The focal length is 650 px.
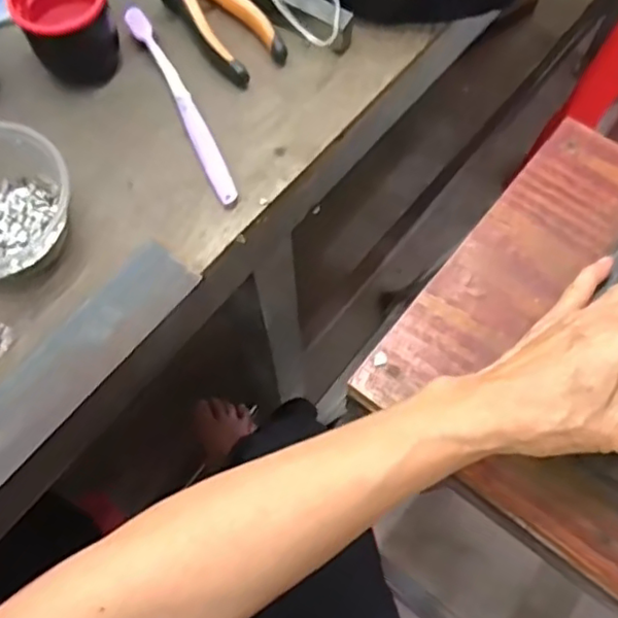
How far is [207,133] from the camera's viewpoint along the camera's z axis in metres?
0.492

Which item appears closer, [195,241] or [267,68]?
[195,241]

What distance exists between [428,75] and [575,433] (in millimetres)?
368

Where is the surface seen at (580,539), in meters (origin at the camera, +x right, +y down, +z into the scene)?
(0.177, 0.150, 0.406)

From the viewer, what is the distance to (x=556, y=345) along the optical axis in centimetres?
32.9

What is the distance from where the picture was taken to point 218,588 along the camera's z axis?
0.292 m

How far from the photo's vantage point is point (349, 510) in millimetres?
308

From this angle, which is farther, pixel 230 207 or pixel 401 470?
pixel 230 207

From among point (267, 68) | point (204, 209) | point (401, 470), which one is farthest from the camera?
point (267, 68)

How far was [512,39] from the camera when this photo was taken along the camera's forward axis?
1440 mm

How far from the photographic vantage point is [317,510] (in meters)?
0.301

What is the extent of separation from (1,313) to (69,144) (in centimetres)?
13.8

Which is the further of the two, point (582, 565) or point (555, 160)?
point (555, 160)

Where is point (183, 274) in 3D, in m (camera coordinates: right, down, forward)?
(-0.084, -0.023, 0.445)

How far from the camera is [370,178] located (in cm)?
127.0

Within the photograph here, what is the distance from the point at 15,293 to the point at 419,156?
1014 millimetres

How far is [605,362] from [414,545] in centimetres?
79.7

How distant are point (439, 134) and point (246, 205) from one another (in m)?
0.948

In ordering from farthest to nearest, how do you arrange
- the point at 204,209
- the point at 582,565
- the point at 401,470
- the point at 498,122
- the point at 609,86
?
the point at 498,122 > the point at 609,86 > the point at 204,209 > the point at 582,565 > the point at 401,470

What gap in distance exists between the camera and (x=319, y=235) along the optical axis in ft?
3.962

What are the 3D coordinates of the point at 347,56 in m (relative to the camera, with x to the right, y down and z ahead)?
(0.031, -0.196, 0.520)

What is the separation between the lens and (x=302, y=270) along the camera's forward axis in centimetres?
110.5

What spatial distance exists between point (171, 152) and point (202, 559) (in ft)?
1.012
